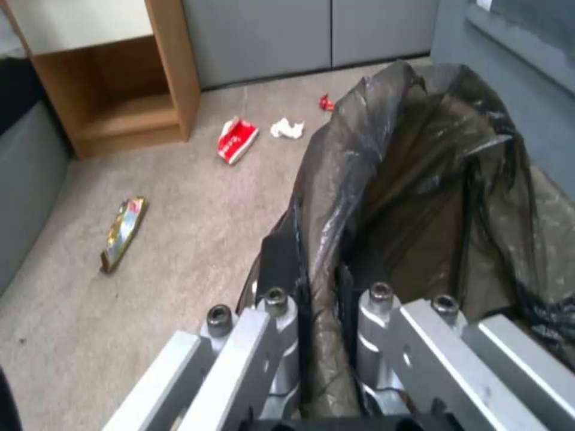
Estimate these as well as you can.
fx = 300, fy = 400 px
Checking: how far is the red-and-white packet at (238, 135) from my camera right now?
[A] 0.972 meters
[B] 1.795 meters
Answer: [A]
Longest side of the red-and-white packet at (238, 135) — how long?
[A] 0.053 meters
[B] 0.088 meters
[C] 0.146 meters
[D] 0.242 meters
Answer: [C]
